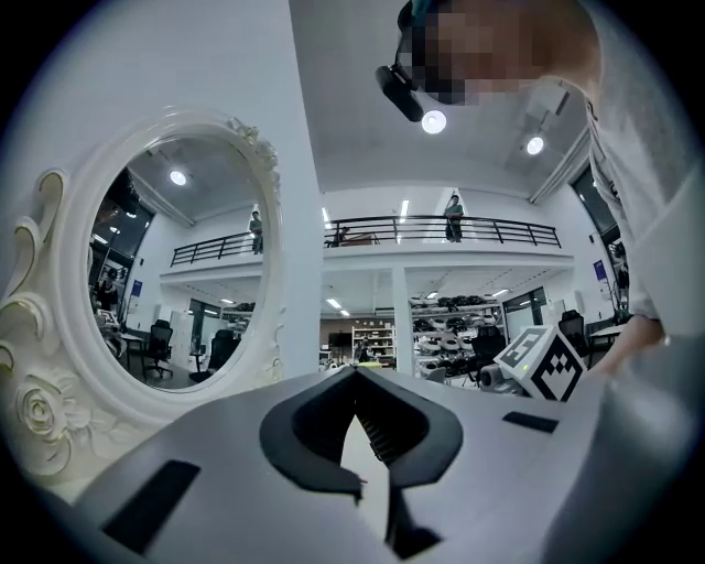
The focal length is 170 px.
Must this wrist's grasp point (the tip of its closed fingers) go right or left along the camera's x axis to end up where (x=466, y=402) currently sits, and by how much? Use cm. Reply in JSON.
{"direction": "right", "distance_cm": 4.1}

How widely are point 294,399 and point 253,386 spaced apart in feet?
1.370

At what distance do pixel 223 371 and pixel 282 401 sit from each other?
1.264 ft

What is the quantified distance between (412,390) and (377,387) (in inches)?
0.76

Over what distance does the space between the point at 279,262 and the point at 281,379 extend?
1.263ft

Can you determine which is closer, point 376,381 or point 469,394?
point 469,394

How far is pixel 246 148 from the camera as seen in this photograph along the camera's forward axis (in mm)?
309

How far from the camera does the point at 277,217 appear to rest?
0.498 m

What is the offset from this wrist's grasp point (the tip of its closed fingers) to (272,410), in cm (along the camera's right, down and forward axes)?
(-4.1, -0.2, -5.6)

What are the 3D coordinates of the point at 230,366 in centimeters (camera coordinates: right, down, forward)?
(-29.1, 19.7, 31.9)

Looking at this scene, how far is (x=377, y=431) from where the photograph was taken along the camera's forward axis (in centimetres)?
7.4

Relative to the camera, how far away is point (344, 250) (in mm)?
3062

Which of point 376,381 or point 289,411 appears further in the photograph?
point 376,381

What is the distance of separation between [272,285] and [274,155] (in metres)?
0.409

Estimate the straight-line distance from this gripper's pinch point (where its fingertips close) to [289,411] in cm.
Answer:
6.4

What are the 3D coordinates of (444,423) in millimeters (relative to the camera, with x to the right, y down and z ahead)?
(33, 50, 44)

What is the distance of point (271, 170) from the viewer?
1.362 ft

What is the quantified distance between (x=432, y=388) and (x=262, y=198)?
1.943ft

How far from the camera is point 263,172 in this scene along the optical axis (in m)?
0.402

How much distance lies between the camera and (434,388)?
0.069 m

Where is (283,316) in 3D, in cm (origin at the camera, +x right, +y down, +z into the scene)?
(-23.4, 11.1, 53.4)

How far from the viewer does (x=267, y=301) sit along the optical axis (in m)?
0.479

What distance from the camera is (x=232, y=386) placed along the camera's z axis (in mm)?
287
